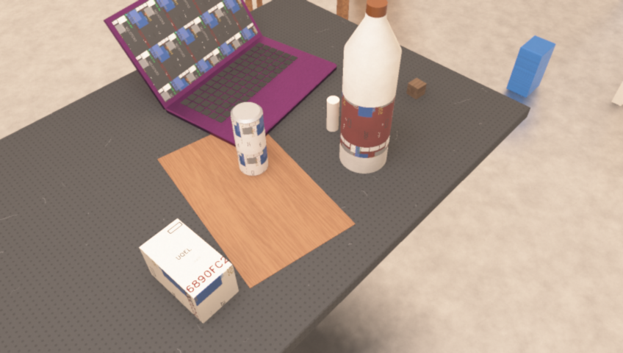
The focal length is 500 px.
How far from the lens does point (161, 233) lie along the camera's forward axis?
0.738 metres

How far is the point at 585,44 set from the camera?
2.313 m

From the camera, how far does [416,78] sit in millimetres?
1058

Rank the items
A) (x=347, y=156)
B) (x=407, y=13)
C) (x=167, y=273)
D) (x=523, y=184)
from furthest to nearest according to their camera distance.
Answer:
(x=407, y=13)
(x=523, y=184)
(x=347, y=156)
(x=167, y=273)

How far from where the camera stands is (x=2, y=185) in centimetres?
90.4

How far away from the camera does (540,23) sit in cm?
243.8

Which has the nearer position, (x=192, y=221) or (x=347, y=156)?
(x=192, y=221)

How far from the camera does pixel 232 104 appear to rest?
3.379ft

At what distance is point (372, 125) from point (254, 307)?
0.344 m

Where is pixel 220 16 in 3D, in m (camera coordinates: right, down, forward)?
(-0.203, -0.354, 1.116)

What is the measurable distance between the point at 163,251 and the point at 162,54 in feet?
1.558

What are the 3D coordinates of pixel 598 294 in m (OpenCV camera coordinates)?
(0.832, 0.342, 1.460)

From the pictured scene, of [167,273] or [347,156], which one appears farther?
[347,156]

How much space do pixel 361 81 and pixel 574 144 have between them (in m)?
1.431

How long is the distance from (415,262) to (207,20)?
3.038 ft

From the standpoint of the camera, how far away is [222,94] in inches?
41.38

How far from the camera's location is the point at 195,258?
2.325 feet

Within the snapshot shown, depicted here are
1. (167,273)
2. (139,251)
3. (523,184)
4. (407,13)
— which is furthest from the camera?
(407,13)

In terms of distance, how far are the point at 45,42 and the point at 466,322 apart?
86.71 inches

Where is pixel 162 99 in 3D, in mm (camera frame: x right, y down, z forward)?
(-301, -155, 1019)

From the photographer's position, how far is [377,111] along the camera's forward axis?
80.7 centimetres

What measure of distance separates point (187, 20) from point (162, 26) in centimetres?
6.2
